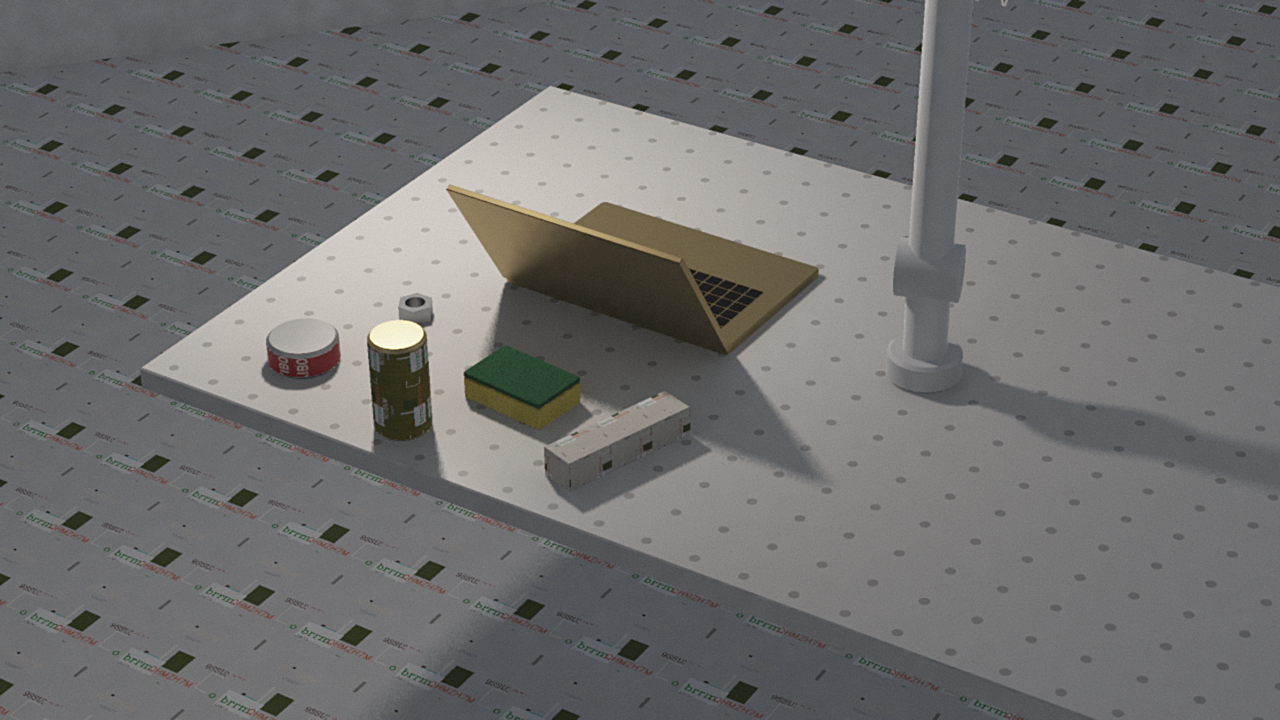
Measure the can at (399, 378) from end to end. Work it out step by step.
Actual span ≈ 13.5 cm
Endpoints: (395, 321), (404, 440)
Apparent span = sqrt((404 - 395)^2 + (440 - 321)^2) = 119 px
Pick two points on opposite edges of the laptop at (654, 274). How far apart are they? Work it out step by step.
Actual span ≈ 39.0 cm
Endpoints: (463, 215), (776, 312)
Apparent span = sqrt((776 - 463)^2 + (312 - 215)^2) = 328 px
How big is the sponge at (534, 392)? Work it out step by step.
Actual span ≈ 12.5 cm
Endpoints: (472, 366), (571, 408)
Apparent span = sqrt((571 - 472)^2 + (408 - 366)^2) = 108 px
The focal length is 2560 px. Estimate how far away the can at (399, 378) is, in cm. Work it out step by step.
Distance = focal length * actual span / apparent span = 2560 * 13.5 / 119 = 290.4 cm
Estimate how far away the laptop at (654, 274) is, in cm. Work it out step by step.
Distance = focal length * actual span / apparent span = 2560 * 39.0 / 328 = 304.4 cm
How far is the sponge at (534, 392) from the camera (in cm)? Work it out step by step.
Distance = focal length * actual span / apparent span = 2560 * 12.5 / 108 = 296.3 cm
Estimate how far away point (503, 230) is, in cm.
300.3
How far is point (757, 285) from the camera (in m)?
3.108
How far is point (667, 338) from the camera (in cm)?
303.1
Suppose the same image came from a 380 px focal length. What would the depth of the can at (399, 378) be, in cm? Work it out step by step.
Distance = focal length * actual span / apparent span = 380 * 13.5 / 119 = 43.1 cm
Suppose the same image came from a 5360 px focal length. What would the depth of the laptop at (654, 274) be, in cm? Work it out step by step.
Distance = focal length * actual span / apparent span = 5360 * 39.0 / 328 = 637.3 cm
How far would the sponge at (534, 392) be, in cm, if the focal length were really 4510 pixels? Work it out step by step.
Distance = focal length * actual span / apparent span = 4510 * 12.5 / 108 = 522.0 cm
